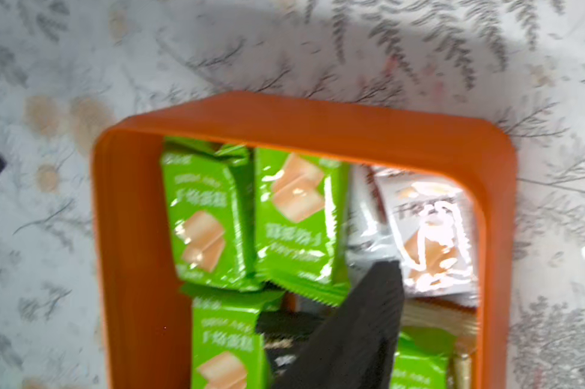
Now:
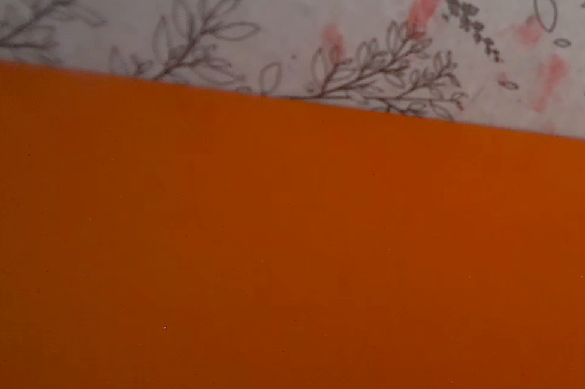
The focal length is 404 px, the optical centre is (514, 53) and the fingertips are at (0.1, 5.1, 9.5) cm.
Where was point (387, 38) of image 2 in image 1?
[379, 77]
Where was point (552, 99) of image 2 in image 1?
[440, 99]
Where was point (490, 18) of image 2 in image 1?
[413, 66]
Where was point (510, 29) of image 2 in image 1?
[421, 70]
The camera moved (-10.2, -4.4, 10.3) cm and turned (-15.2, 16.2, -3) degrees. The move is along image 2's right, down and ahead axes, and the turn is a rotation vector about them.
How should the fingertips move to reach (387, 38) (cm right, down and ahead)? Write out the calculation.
Same point in image 1: (379, 77)
Lens distortion: small
With the camera's turn undone = (379, 77) rotated by (15.2, -16.2, 3) degrees = (230, -49)
Shift in x = 230 - 387 = -157 px
Pixels from centre = 230 - 514 = -284 px
Depth = (focal length × move right - pixels from centre × move ahead) / shift = (404 × (-10.2) - (-284) × 10.3) / (-157) = (-4120.8 - (-2925.2)) / (-157) = -1195.6 / (-157) = 7.6 cm
Right of the camera = (x - centre x) × depth / focal length = (387 - 514) × 7.6 / 404 = -2.4 cm
Down from the camera = (y - centre y) × depth / focal length = (38 - 53) × 7.6 / 404 = -0.3 cm
Offset = (right, down, depth) - fingertips = (-2.4, -0.3, 7.6) - (0.1, 5.1, 9.5) = (-2.5, -5.4, -1.9) cm
Between the fingers? no
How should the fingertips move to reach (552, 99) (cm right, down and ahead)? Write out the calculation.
Same point in image 1: (440, 99)
Lens distortion: small
With the camera's turn undone = (440, 99) rotated by (15.2, -16.2, 3) degrees = (311, -18)
Shift in x = 311 - 552 = -241 px
Pixels from centre = 311 - 514 = -203 px
Depth = (focal length × move right - pixels from centre × move ahead) / shift = (404 × (-10.2) - (-203) × 10.3) / (-241) = (-4120.8 - (-2090.9)) / (-241) = -2029.9 / (-241) = 8.4 cm
Right of the camera = (x - centre x) × depth / focal length = (552 - 514) × 8.4 / 404 = 0.8 cm
Down from the camera = (y - centre y) × depth / focal length = (99 - 53) × 8.4 / 404 = 1.0 cm
Offset = (right, down, depth) - fingertips = (0.8, 1.0, 8.4) - (0.1, 5.1, 9.5) = (0.7, -4.1, -1.1) cm
Between the fingers? no
